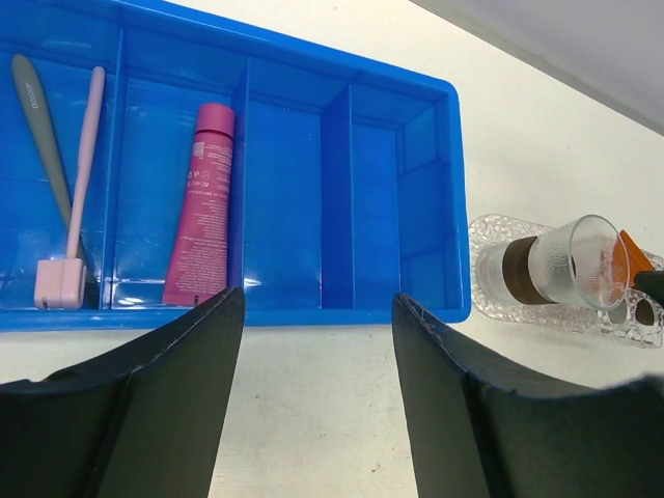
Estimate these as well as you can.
Point <316, 302> and point <630, 232> differ in depth, and the closer of them is point <316, 302>.
Between point <167, 215> and point <603, 131>, the lens is nearest to point <167, 215>.
Of point <23, 46> and point <68, 267>, the lower depth value goes to point <68, 267>.
Measured from the camera, point <121, 325> is 0.218 m away.
The actual distance between point <630, 232> and point <121, 325> is close to 0.633 m.
Measured point to point, point <316, 302> and point <68, 267> are 0.186 m apart.
